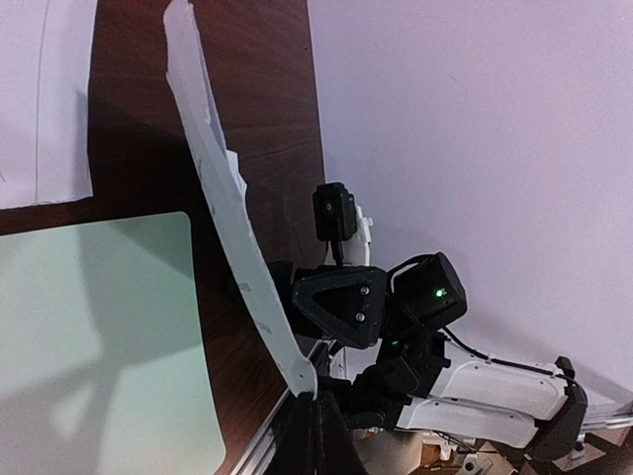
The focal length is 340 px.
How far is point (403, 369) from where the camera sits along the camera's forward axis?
13.01 inches

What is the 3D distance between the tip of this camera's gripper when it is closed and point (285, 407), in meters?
0.31

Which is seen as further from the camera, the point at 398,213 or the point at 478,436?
the point at 398,213

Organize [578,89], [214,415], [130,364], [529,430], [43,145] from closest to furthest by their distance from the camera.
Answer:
[43,145] → [130,364] → [214,415] → [529,430] → [578,89]

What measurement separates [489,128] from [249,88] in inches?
14.71

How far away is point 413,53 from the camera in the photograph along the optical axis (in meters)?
0.47

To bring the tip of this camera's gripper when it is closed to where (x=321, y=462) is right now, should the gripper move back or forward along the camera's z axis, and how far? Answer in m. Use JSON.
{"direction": "back", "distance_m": 0.034}

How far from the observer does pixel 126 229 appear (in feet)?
0.56

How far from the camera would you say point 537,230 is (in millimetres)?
467

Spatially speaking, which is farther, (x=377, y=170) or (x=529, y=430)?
(x=377, y=170)

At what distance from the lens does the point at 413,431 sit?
774 mm

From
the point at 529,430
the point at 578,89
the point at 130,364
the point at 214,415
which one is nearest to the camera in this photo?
the point at 130,364

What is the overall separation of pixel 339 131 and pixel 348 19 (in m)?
0.20

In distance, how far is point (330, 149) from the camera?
21.48 inches

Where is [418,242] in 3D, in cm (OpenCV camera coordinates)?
(17.5, 1.8, 54.2)

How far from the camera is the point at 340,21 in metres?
0.49

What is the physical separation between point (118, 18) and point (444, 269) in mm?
335

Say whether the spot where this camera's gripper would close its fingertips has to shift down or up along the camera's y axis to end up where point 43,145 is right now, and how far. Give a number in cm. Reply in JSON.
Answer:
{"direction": "up", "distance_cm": 9.3}

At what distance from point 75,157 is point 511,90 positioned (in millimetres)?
552

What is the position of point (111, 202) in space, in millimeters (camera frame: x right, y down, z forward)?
(-111, -16, 161)

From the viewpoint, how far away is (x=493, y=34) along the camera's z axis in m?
0.42

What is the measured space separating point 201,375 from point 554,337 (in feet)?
1.95

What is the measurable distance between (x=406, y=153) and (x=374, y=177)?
0.218ft

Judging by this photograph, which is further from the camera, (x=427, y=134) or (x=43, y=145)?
(x=427, y=134)

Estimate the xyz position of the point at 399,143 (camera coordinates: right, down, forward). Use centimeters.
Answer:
(13.6, -14.0, 51.3)

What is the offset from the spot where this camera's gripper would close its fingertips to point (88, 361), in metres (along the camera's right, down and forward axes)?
(-0.118, 0.015, 0.047)

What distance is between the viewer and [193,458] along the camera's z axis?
206mm
